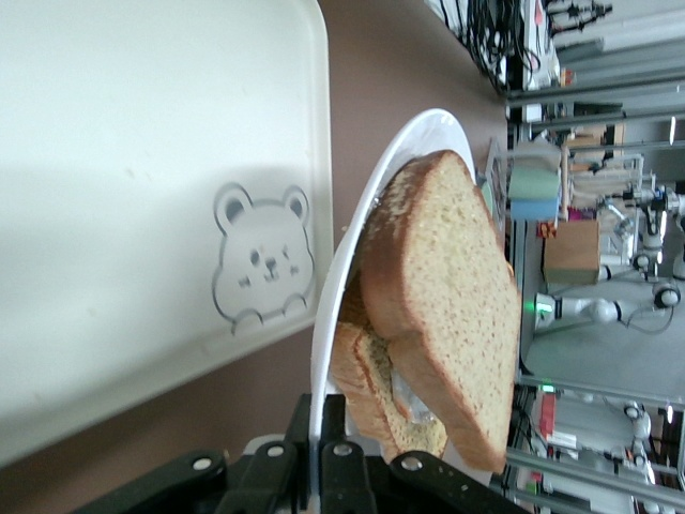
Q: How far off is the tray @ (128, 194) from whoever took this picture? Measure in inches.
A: 8.3 inches, roughly.
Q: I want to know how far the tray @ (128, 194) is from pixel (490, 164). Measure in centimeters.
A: My estimate is 91.5 centimeters.
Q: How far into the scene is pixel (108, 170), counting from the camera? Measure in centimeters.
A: I'd say 20.1 centimeters.
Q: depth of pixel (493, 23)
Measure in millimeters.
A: About 891 millimeters from the camera.
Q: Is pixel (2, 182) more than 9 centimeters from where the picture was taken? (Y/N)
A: Y
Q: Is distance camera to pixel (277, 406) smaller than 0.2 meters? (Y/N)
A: N
